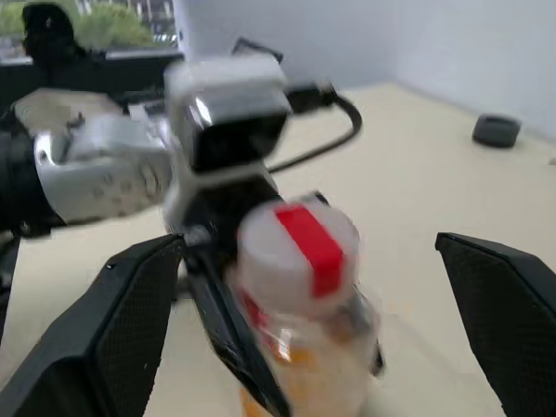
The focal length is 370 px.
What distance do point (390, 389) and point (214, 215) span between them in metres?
0.182

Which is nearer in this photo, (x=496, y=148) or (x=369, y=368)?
(x=369, y=368)

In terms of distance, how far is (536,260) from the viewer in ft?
0.255

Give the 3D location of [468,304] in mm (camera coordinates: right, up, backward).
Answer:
(46, -23, -88)

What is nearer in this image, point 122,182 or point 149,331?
point 149,331

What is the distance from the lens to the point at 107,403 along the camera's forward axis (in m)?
0.060

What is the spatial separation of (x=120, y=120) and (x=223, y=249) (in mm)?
134

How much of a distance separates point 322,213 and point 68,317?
83 millimetres

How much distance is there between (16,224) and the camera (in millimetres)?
226

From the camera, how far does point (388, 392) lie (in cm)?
25.1

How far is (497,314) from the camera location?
0.077m

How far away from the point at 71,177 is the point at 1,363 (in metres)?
0.162

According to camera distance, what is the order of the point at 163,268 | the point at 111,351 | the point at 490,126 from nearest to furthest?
1. the point at 111,351
2. the point at 163,268
3. the point at 490,126

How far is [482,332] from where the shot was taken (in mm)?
83

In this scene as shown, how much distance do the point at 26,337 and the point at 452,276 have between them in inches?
12.51

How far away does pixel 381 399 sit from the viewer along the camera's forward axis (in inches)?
9.70

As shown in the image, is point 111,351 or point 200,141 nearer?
point 111,351

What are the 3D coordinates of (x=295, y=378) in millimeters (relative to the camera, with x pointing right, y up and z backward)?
(6, -60, -129)

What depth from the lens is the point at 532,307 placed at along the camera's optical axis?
6.7 centimetres

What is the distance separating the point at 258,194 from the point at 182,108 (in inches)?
2.33

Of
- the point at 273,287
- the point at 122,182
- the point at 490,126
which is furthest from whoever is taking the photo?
the point at 490,126

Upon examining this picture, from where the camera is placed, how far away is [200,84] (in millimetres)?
138

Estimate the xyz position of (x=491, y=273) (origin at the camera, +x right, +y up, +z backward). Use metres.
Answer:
(0.046, -0.014, -0.080)
